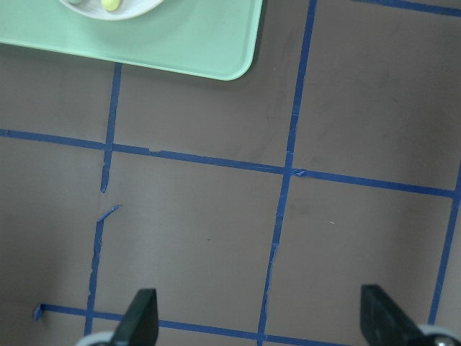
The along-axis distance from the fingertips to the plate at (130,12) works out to 29.5 centimetres.
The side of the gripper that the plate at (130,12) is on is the left.
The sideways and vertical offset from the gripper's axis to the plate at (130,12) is 14.5 centimetres left and 23.7 centimetres up.
